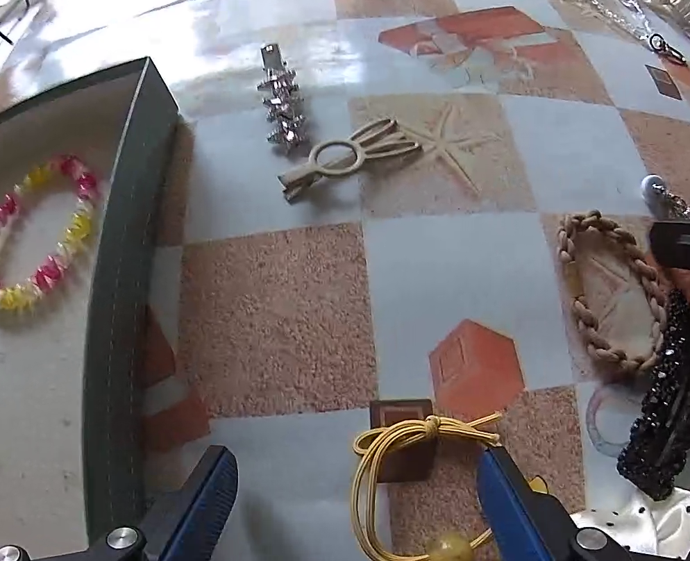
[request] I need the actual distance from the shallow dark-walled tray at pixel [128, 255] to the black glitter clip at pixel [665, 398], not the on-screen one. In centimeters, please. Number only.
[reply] 18.3
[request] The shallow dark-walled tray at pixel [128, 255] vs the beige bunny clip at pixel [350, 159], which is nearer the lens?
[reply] shallow dark-walled tray
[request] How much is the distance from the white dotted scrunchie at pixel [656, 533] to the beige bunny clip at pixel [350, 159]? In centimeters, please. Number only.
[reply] 16.3
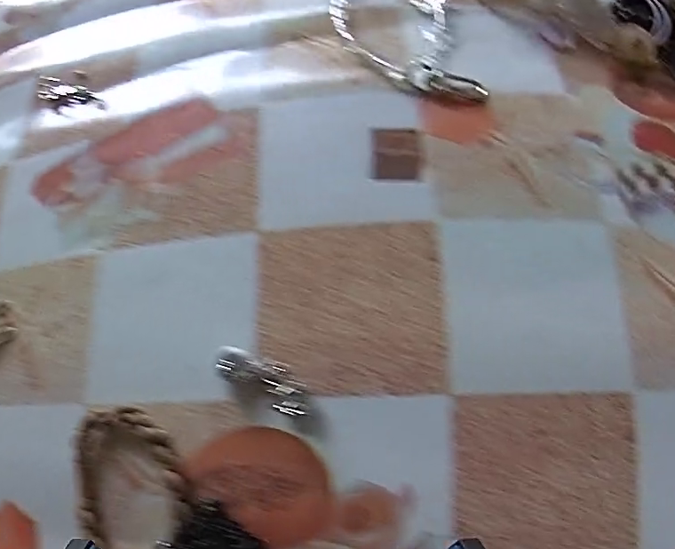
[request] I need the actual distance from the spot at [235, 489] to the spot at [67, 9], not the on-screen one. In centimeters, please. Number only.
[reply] 30.4
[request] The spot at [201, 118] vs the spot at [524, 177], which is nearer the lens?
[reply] spot at [524, 177]
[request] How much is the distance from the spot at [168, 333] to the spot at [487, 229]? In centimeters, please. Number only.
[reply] 12.2
